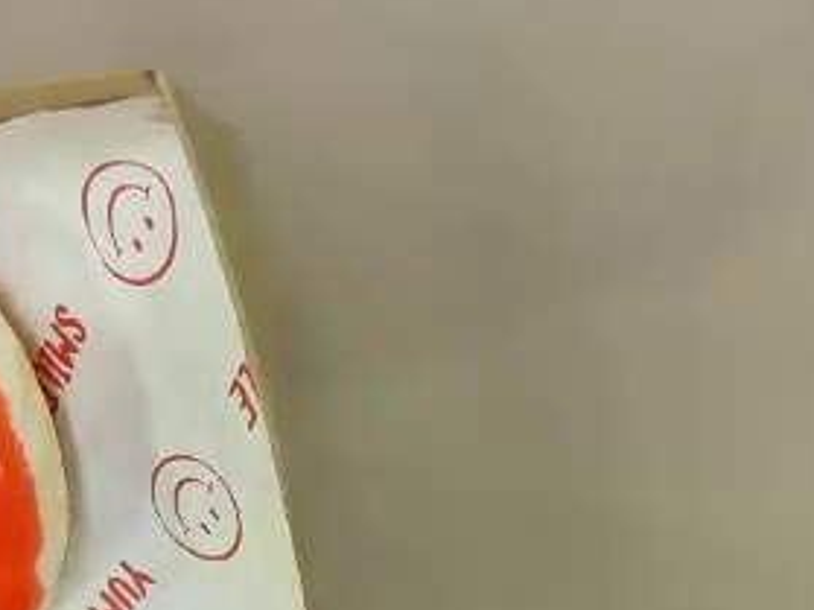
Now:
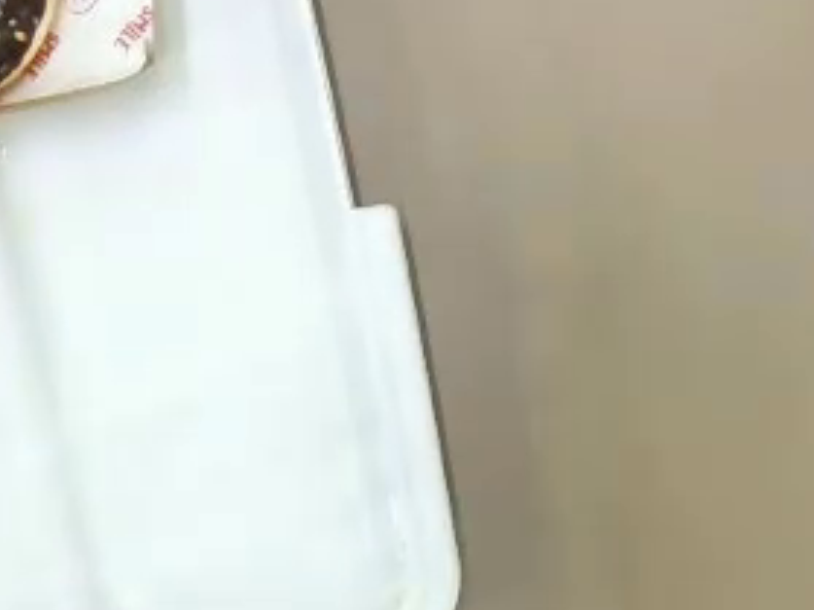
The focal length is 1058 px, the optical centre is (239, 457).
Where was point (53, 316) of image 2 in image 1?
out of view
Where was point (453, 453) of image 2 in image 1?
out of view
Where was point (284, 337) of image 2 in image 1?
out of view
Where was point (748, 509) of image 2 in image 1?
out of view
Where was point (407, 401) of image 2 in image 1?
out of view
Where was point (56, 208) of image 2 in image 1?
out of view
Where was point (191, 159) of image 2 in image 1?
out of view
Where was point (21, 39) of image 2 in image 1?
out of view
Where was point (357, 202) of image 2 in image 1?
out of view
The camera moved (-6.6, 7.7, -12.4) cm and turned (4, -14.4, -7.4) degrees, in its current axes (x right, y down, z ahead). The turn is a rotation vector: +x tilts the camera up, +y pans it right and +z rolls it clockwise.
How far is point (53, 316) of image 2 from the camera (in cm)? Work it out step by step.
Match in image 1: out of view, so can't triangulate
Depth by eye ≈ 42.8 cm
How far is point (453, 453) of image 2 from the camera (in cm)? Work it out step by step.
Match in image 1: out of view, so can't triangulate
Depth by eye ≈ 40.5 cm
